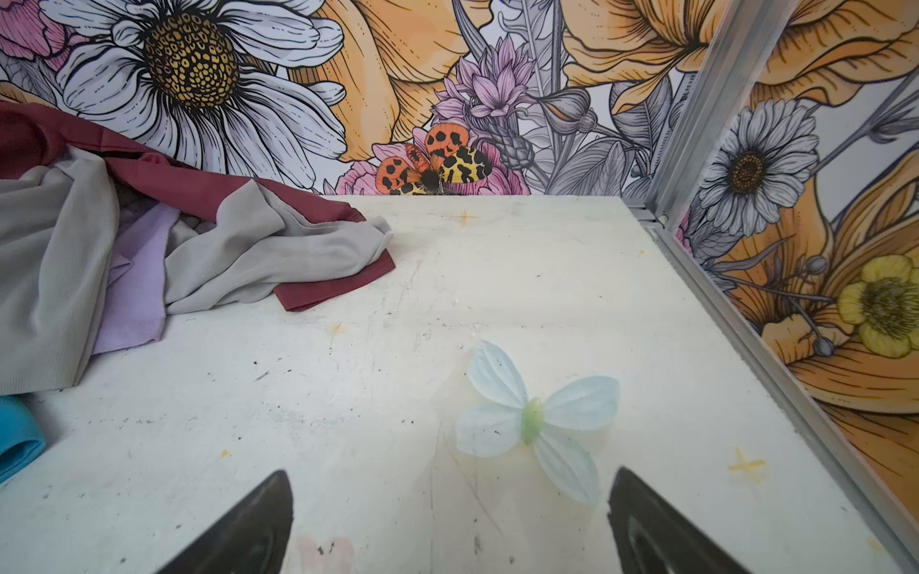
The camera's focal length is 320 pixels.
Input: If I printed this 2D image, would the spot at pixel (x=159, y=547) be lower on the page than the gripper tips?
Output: yes
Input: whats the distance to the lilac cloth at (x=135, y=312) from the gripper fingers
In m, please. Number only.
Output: 0.29
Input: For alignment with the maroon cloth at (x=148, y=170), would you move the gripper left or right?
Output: left
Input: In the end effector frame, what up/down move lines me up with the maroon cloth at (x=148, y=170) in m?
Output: 0.06 up
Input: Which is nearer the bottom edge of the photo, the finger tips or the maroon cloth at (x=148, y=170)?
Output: the finger tips
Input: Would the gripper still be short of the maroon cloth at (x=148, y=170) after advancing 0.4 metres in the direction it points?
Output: no
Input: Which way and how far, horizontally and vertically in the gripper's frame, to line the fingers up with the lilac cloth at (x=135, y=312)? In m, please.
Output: 0.24 left, 0.03 down
